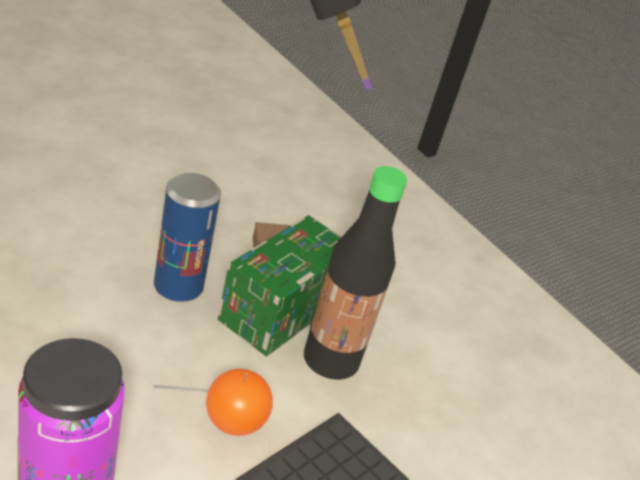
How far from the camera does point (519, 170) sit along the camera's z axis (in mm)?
2649

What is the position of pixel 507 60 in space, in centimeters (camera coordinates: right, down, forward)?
(67.2, -64.3, 322.2)

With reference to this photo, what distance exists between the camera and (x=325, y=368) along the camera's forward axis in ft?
2.917

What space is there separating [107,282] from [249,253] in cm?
15.9

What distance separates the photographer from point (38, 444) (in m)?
0.646

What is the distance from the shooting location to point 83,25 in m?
1.339

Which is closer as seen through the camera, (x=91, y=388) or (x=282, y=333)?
(x=91, y=388)

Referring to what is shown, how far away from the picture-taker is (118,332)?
0.884 m

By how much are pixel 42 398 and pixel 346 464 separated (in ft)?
0.958

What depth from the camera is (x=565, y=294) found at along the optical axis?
2.235m

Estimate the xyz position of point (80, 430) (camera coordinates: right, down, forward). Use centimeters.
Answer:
(-16.9, 13.4, 63.4)

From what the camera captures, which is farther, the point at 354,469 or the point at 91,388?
the point at 354,469

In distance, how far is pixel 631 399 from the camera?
38.11 inches

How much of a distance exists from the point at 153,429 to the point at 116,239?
0.262 meters

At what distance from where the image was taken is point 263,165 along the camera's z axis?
115.9cm

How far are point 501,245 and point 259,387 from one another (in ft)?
5.352

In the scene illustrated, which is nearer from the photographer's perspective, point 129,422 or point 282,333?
point 129,422
